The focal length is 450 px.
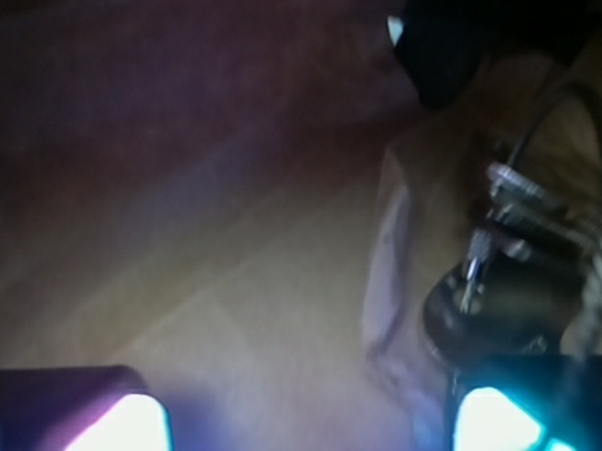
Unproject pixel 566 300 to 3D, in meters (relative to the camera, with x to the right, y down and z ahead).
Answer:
(0.049, 0.014, 0.080)

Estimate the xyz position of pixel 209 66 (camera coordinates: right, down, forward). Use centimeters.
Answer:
(-1.7, -2.9, 8.2)

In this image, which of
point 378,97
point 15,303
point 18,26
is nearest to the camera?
point 18,26

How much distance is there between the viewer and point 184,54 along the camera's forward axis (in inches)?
3.08

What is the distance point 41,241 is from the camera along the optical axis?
0.076m

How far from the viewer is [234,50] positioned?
0.271 feet

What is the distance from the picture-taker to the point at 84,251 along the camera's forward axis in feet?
0.258

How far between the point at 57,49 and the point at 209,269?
1.69 inches

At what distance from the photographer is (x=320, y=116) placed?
9.4cm

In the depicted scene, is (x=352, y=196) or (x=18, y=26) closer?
(x=18, y=26)

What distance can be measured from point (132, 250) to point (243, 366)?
0.097 feet

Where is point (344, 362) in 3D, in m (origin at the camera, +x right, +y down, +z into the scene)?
(0.007, 0.023, 0.073)

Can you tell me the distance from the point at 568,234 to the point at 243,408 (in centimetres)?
6.4

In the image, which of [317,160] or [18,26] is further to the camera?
[317,160]

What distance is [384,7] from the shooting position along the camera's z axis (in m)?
0.087

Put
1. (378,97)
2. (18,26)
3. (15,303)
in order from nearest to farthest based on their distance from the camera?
1. (18,26)
2. (15,303)
3. (378,97)

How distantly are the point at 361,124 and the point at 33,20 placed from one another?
6.2 cm

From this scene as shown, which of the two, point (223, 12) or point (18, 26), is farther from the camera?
point (223, 12)

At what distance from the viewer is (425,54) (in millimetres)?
91

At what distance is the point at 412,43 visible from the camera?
0.092 m

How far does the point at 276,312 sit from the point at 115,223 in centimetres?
3.4

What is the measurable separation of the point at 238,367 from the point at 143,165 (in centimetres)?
4.1

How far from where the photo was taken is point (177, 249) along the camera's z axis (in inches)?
3.26
